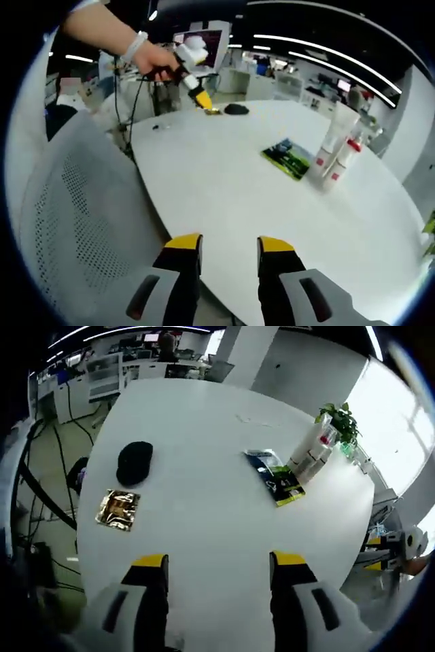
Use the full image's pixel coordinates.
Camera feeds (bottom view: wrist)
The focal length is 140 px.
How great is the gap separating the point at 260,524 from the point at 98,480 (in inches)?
12.30

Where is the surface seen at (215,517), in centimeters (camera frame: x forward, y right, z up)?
(22.7, -0.7, -4.5)

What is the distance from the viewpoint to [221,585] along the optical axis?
6.57 inches

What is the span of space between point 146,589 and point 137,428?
371mm

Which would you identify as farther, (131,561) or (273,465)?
(273,465)

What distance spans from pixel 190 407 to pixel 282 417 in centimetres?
54.4

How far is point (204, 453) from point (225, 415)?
24.1 cm

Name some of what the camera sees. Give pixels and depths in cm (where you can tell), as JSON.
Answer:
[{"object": "gold foil sachet", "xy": [119, 510], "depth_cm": 18.3}, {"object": "green potted plant", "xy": [339, 421]}]

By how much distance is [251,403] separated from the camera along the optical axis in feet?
2.209

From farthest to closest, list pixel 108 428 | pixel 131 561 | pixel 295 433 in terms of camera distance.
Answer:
pixel 295 433 > pixel 108 428 > pixel 131 561

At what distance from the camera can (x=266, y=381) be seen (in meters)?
2.504

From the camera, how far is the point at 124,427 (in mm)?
294

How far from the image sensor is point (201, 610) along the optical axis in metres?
0.138

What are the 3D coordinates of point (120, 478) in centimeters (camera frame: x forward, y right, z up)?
(20.3, -17.0, 1.9)

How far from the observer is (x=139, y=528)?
0.181 metres

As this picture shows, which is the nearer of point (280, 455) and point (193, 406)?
point (280, 455)

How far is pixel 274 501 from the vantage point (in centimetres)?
28.5

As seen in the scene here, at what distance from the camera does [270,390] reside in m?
2.507
